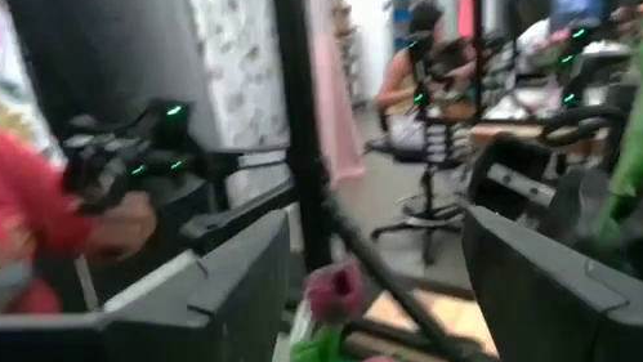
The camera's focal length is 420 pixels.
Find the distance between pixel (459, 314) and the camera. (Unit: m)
Somewhere near 0.67 metres.
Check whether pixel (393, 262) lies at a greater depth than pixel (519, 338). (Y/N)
Y
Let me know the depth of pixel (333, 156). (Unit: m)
Roughly 3.74 metres from the viewpoint.
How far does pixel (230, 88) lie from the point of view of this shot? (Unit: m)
Approximately 2.77 metres.
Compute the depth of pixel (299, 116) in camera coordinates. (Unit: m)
The depth is 0.52 metres.
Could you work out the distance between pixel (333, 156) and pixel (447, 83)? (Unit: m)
About 1.82 metres apart.
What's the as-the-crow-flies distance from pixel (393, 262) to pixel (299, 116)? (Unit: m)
Estimated: 2.02 metres.
